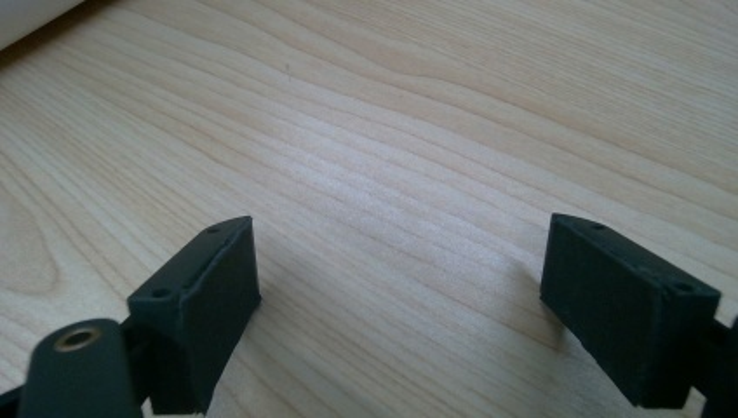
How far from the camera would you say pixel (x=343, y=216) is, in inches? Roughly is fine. 5
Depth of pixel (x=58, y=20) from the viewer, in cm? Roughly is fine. 16
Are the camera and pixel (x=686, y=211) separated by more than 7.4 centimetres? Yep
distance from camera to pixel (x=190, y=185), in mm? 123
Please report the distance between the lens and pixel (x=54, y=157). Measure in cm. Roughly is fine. 13
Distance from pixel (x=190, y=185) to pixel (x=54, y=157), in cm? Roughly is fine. 5
